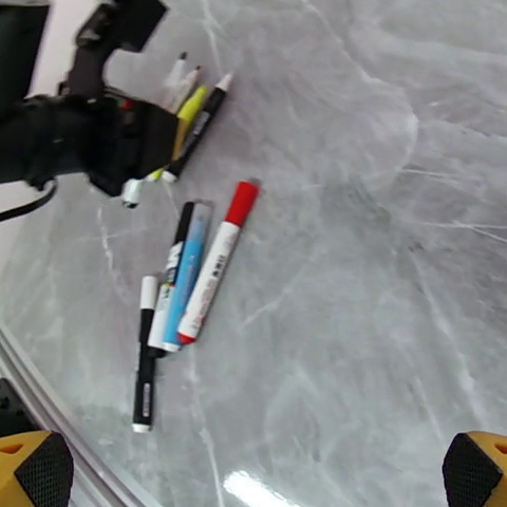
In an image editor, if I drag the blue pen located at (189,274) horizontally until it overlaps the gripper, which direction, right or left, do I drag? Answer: Right.
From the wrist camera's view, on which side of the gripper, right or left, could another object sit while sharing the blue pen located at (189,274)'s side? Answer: Left.
